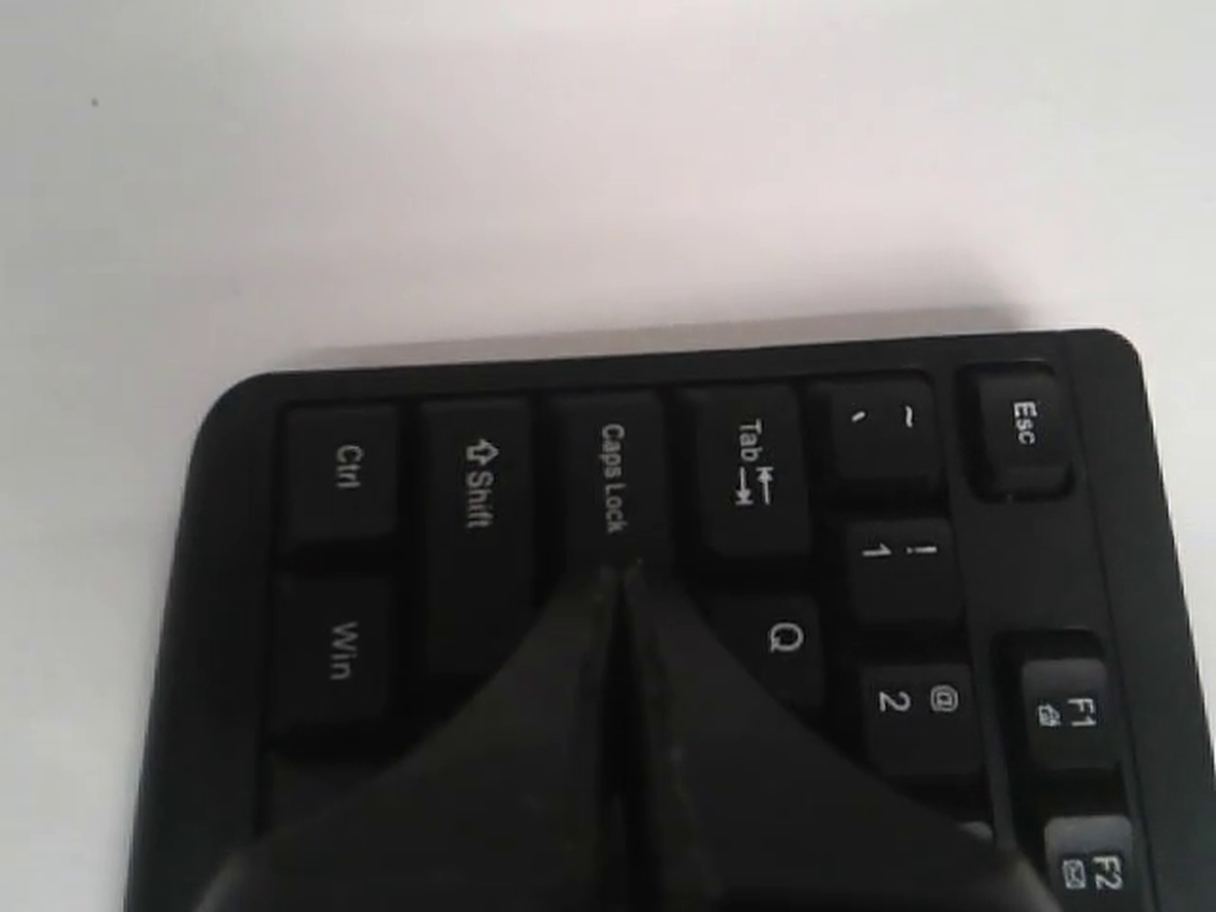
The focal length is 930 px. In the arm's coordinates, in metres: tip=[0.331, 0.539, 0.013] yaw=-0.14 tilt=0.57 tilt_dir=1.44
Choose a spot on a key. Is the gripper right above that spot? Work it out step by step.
Key: at (339, 451)
Spot straight below the gripper: (615, 672)
Error right in the picture ≈ -0.040 m
Error up in the picture ≈ 0.030 m
Picture right, in the arm's axes = (cos(yaw), sin(yaw)) = (cos(-0.14), sin(-0.14)) = (0.990, -0.140)
Picture up, in the arm's axes = (-sin(yaw), cos(yaw)) = (0.140, 0.990)
Move = error right · picture right + error up · picture up = -0.040 · (0.990, -0.140) + 0.030 · (0.140, 0.990) = (-0.035, 0.035) m
Goal = tip + move = (0.331, 0.539) + (-0.035, 0.035) = (0.296, 0.574) m
Distance to move = √((-0.035)² + 0.035²) = 0.049 m
Lined up (within 0.02 m)? 0.049 ≥ 0.02, so no
